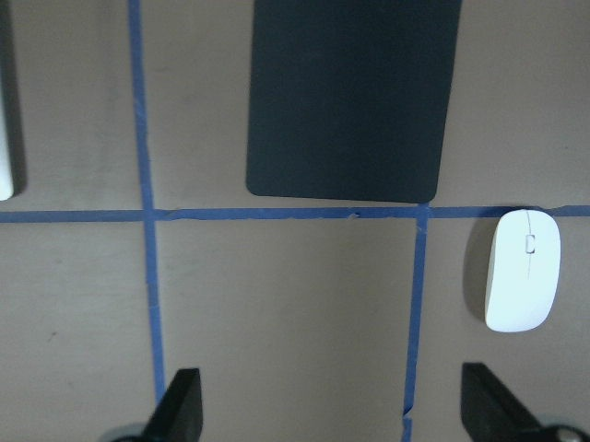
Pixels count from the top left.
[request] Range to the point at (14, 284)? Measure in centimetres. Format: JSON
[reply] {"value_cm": 38.0}
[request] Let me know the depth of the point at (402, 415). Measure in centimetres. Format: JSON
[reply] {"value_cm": 41.6}
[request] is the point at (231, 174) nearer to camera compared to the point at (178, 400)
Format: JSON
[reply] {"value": false}
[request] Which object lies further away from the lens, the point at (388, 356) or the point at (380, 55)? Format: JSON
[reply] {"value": "point at (388, 356)"}
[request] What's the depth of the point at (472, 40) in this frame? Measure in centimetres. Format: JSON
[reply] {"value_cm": 34.3}
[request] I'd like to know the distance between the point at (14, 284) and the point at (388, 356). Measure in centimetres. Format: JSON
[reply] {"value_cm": 34.6}
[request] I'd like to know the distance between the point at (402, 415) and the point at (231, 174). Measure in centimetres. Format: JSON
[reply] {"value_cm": 28.3}
